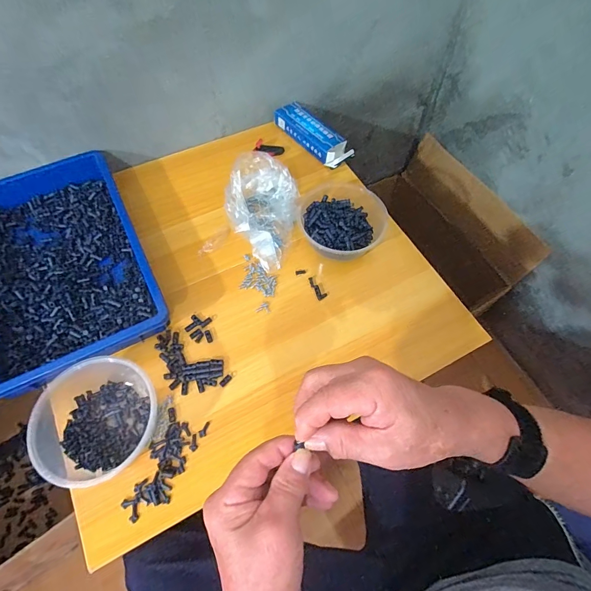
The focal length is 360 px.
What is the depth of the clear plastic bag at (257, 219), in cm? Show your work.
Edge pixels: (266, 152), (267, 272)
Actual size ≈ 19.7 cm
Size in the image = √((267 - 266)² + (272 - 152)²) = 120 px
Distance = focal length · actual size / size in the image = 360 · 19.7 / 120 = 59.1 cm
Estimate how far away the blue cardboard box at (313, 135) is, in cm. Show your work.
Edge pixels: (279, 107), (345, 161)
Actual size ≈ 16.6 cm
Size in the image = √((345 - 279)² + (161 - 107)²) = 85 px
Distance = focal length · actual size / size in the image = 360 · 16.6 / 85 = 70.3 cm
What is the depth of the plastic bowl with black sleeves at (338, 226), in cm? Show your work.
Edge pixels: (299, 221), (387, 221)
Actual size ≈ 14.8 cm
Size in the image = 387 - 299 = 88 px
Distance = focal length · actual size / size in the image = 360 · 14.8 / 88 = 60.5 cm
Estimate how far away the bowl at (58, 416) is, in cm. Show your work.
Edge pixels: (91, 358), (91, 486)
Actual size ≈ 15.9 cm
Size in the image = 486 - 358 = 128 px
Distance = focal length · actual size / size in the image = 360 · 15.9 / 128 = 44.7 cm
